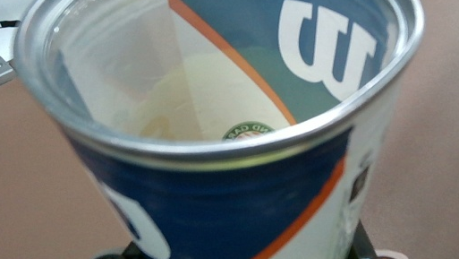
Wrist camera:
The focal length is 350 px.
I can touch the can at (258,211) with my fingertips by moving 0.6 centimeters to the right, 4.8 centimeters up and 8.6 centimeters back.
